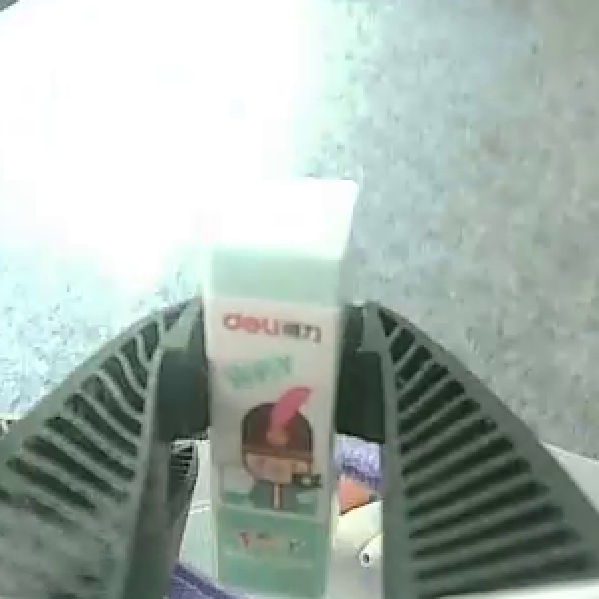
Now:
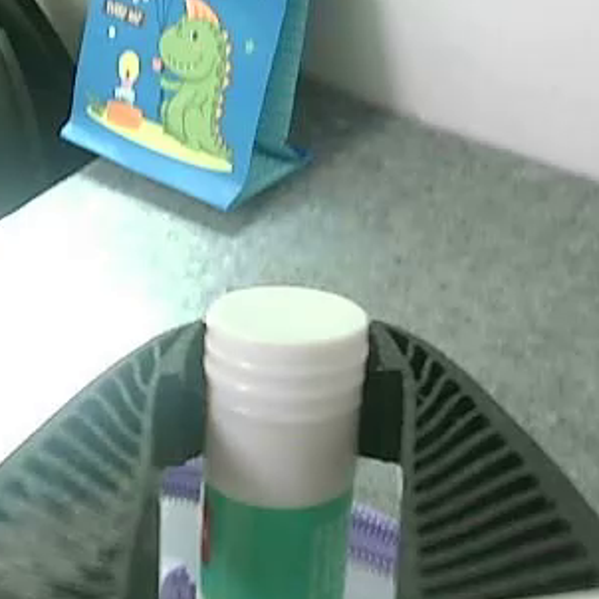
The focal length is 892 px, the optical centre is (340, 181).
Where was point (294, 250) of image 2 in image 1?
[420, 23]
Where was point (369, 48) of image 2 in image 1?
out of view
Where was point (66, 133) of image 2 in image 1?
out of view
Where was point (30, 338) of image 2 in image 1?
[141, 80]
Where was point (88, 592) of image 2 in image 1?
on the gripper
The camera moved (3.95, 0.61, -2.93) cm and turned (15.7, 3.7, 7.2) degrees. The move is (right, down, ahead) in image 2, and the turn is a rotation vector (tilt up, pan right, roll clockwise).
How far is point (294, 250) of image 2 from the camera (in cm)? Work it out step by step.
Match in image 1: (420, 23)
Lens distortion: small
Corrected for the turn = (420, 23) rotated by (-15.7, -3.7, -7.2) degrees = (357, 264)
Disparity in x = 357 - 294 = 63 px
Pixels from centre = 357 - 340 = 17 px
Depth = (focal length × move right - pixels from centre × move ahead) / disparity = (892 × 3.95 - 17 × (-2.93)) / 63 = (3523.4 - (-49.81)) / 63 = 3573.21 / 63 = 56.7 cm
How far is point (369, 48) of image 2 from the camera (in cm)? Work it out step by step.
Match in image 1: out of view, so can't triangulate
Depth ≈ 64.7 cm
